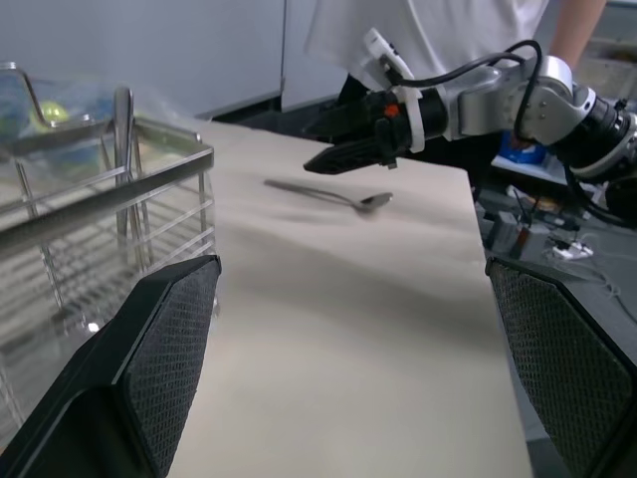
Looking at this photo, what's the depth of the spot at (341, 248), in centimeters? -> 41 cm.
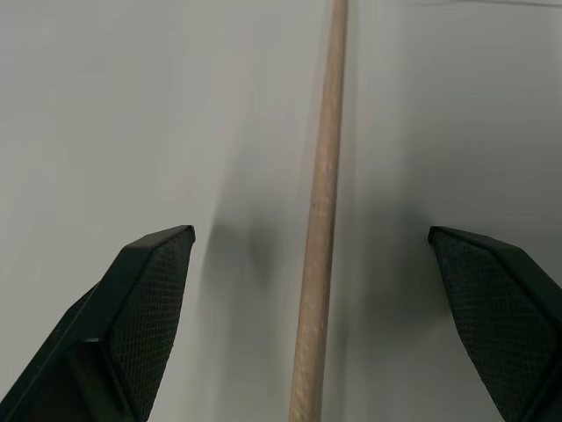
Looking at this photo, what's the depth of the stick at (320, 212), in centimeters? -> 10 cm.
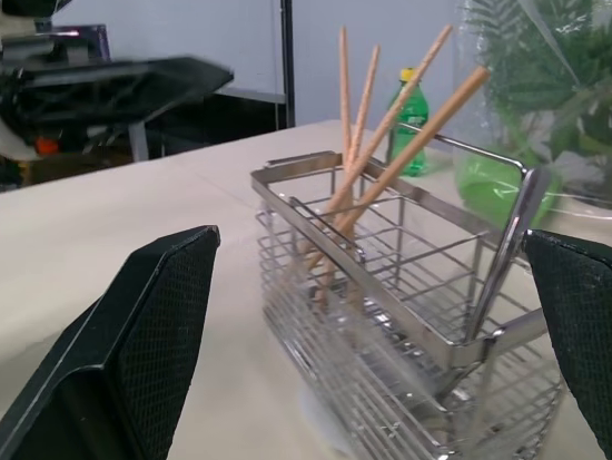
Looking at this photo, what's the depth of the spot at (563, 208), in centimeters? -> 42 cm.
